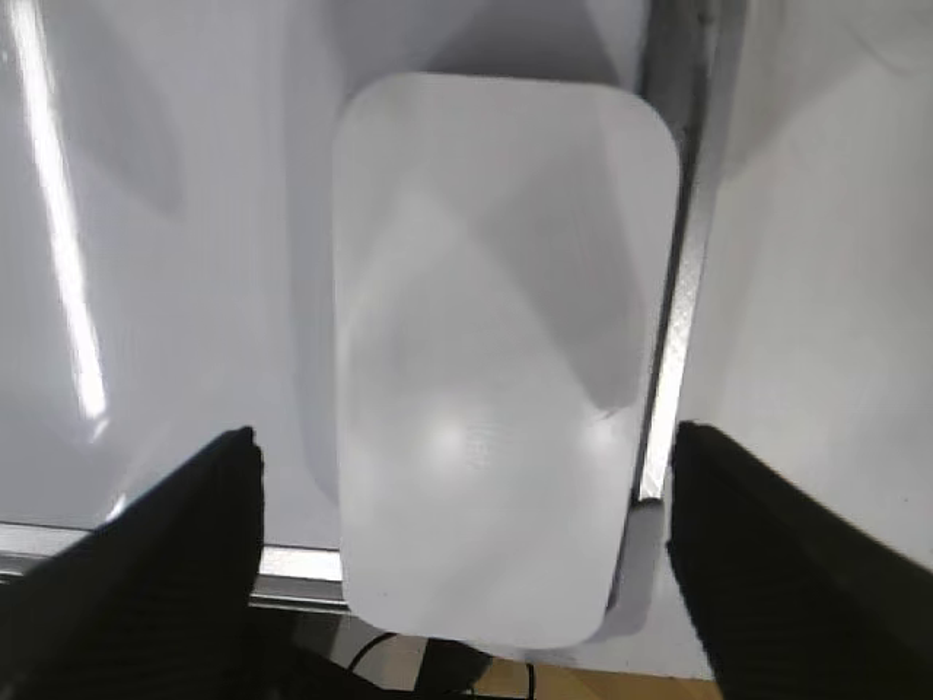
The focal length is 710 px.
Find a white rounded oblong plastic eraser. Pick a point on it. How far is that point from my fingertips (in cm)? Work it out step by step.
Where the fingertips would meet: at (463, 473), depth ≈ 12.1 cm
White rounded oblong plastic eraser: at (503, 207), depth ≈ 12.8 cm
Forward = object depth − fingertip depth = 12.8 − 12.1 = 0.7 cm
Right of the fingertips ≈ 0.7 cm
Down from the fingertips ≈ -4.6 cm
Straight-line distance = √(forward² + right² + down²) = √(0.7² + 0.7² + (-4.6)²) = 4.7 cm
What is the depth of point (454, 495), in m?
0.150
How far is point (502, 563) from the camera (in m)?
0.159
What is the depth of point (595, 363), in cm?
13.6
